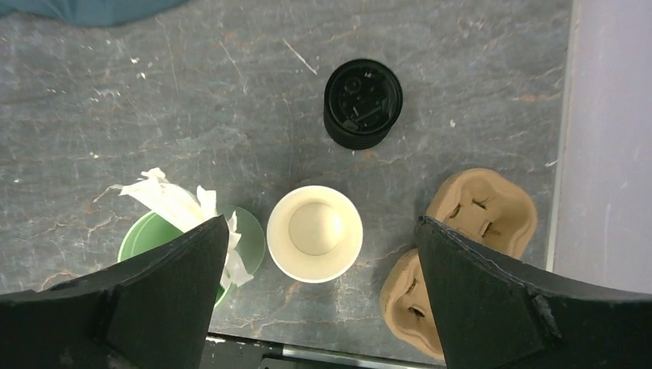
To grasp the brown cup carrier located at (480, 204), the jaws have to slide right.
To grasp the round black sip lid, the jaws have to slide right.
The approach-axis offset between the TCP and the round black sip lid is 25 cm.
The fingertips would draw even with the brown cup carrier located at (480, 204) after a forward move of 16 cm.
